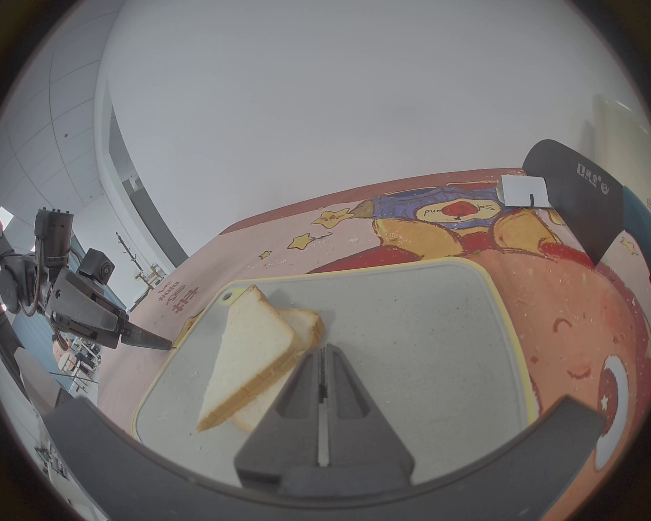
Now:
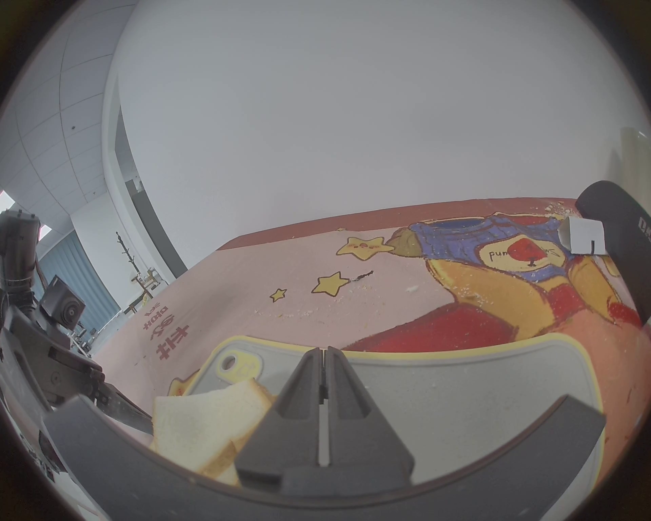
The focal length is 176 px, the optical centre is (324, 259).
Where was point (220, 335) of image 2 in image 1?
[222, 285]
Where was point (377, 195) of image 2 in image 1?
[351, 176]
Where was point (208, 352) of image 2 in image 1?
[213, 296]
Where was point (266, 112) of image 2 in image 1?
[253, 110]
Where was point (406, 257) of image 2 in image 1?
[359, 218]
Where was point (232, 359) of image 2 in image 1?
[230, 294]
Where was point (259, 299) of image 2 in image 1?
[251, 259]
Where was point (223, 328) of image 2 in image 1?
[224, 281]
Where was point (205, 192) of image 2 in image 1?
[204, 184]
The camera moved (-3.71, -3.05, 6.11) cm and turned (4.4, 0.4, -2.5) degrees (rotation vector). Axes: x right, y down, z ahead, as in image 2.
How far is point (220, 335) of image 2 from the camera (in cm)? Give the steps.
Same point in image 1: (222, 285)
Lens distortion: too large to triangulate
Estimated depth ≈ 15.1 cm
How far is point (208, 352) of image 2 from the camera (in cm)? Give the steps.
Same point in image 1: (213, 296)
Lens distortion: too large to triangulate
Estimated depth ≈ 13.5 cm
